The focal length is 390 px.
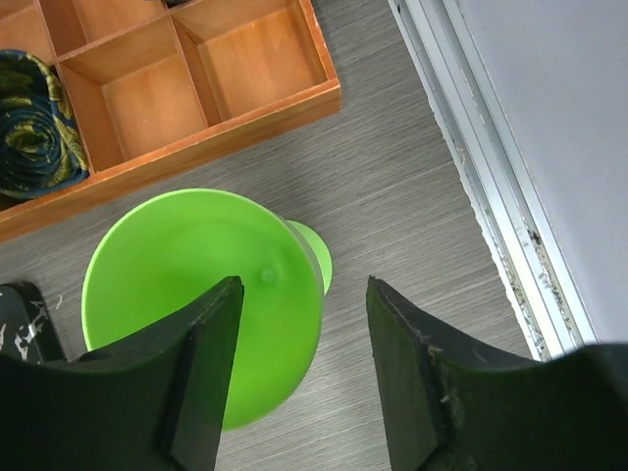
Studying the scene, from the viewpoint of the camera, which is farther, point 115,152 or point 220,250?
point 115,152

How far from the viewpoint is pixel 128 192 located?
296 millimetres

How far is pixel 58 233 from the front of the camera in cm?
30.7

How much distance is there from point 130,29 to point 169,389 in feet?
0.85

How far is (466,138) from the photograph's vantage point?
283mm

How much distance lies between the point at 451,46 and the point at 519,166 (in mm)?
105

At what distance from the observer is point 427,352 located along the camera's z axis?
0.255ft

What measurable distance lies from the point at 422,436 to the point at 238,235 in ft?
0.38

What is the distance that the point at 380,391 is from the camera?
0.13 meters

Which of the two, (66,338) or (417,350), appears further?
(66,338)

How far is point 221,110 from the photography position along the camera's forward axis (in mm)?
288

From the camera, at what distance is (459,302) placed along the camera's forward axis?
0.911 ft

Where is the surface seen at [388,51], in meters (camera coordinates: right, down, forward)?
(0.058, -0.138, 0.281)

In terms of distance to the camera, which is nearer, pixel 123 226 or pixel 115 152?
pixel 123 226

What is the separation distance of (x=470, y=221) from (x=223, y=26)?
227 mm

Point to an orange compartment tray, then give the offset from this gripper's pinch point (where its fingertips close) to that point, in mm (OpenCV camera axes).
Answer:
[196, 89], offset (-74, -120, 112)

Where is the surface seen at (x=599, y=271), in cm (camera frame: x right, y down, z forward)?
(20.0, 2.2, 26.3)

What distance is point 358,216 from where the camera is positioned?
0.934ft
